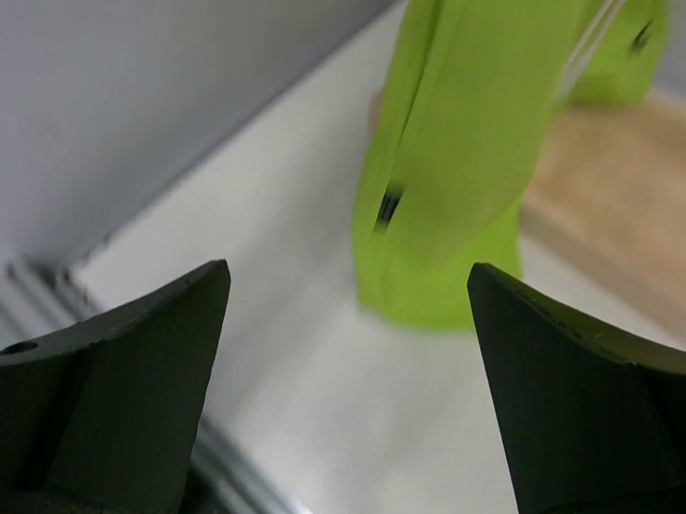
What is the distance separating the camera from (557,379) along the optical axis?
3.52 inches

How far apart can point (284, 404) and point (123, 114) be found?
0.337 m

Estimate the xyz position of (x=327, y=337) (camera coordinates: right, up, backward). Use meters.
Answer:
(-0.031, -0.103, -0.448)

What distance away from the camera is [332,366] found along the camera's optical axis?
43.1cm

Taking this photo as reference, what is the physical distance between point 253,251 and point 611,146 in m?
0.479

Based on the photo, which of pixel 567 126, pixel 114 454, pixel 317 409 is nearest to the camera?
pixel 114 454

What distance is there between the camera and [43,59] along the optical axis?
1.099ft

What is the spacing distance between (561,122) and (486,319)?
51.9 cm

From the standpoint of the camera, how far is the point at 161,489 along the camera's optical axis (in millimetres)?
102

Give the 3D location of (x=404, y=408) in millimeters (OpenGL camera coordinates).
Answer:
(48, -166, -408)

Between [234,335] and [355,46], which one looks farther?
[355,46]

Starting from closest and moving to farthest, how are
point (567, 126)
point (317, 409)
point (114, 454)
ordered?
point (114, 454) < point (317, 409) < point (567, 126)

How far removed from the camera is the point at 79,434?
71 mm

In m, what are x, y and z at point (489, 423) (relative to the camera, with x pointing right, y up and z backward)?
(0.130, -0.178, -0.398)

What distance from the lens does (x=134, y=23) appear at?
1.234 ft

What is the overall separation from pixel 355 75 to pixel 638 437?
0.663 m

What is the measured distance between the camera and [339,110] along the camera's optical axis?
0.621 metres

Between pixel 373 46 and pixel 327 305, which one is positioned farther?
pixel 373 46

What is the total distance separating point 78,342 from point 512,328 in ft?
0.338

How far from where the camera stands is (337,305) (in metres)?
0.467

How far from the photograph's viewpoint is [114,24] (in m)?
0.363

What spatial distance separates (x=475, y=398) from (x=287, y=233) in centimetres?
28.5

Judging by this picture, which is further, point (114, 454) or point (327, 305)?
point (327, 305)
